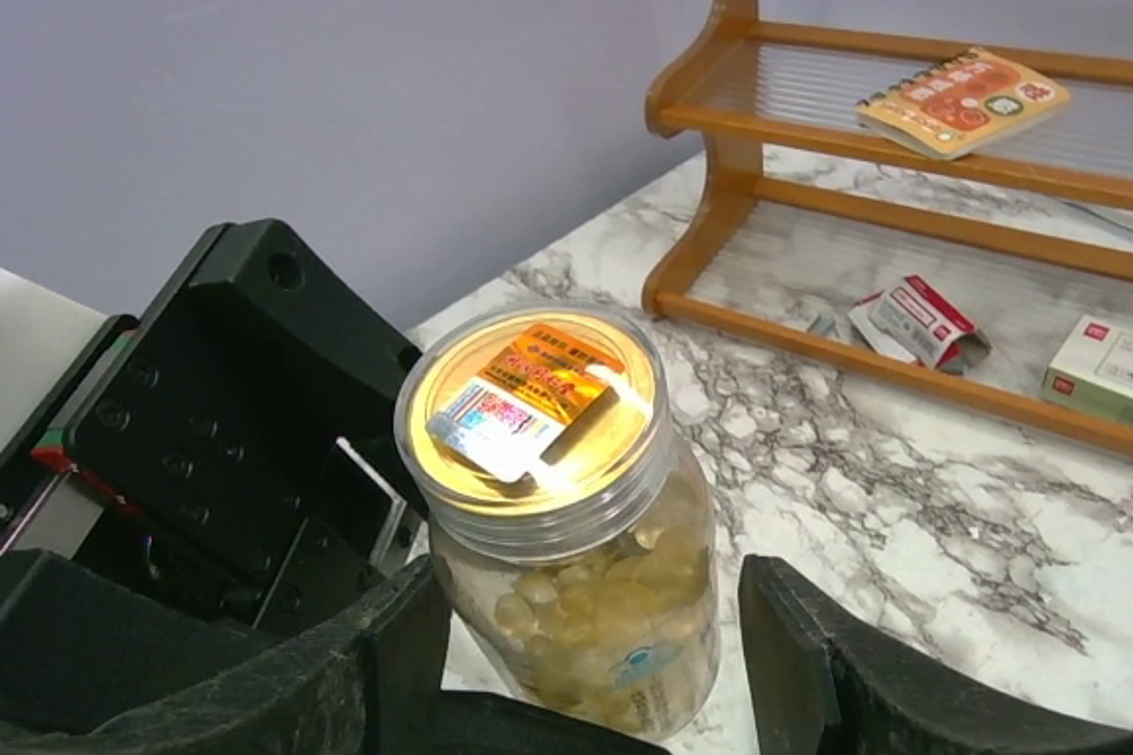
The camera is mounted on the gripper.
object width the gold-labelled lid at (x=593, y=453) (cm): 3.8
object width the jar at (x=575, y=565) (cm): 4.7
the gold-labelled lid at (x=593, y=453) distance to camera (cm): 10.3
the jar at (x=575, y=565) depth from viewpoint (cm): 11.4
